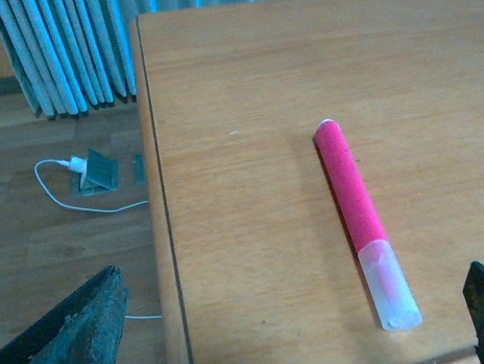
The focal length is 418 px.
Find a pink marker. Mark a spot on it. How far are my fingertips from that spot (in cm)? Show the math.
Where the fingertips would meet: pixel (285, 288), depth ≈ 10.2 cm
Pink marker: pixel (364, 220), depth ≈ 19.7 cm
Forward = object depth − fingertip depth = 19.7 − 10.2 = 9.5 cm
Right of the fingertips ≈ 4.6 cm
Down from the fingertips ≈ -1.2 cm
Distance = √(forward² + right² + down²) = √(9.5² + 4.6² + (-1.2)²) = 10.6 cm
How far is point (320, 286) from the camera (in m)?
0.187
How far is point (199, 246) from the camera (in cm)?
20.6
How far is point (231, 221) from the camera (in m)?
0.217
